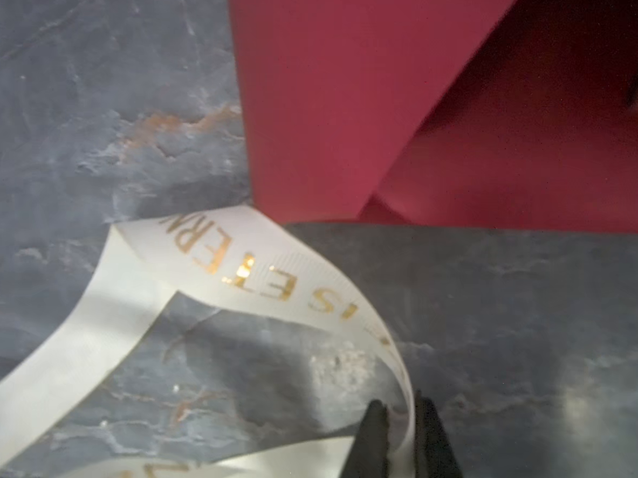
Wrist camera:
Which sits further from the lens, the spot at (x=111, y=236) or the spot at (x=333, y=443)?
The spot at (x=111, y=236)
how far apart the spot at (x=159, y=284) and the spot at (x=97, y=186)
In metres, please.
0.038 m
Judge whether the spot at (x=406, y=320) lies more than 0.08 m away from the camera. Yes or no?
Yes
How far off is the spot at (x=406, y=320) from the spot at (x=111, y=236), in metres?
0.102 m
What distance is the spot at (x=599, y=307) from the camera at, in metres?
0.081 m
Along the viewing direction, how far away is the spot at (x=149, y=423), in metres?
0.145 m
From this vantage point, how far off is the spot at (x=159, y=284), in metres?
0.135 m
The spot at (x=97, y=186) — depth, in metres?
0.140 m
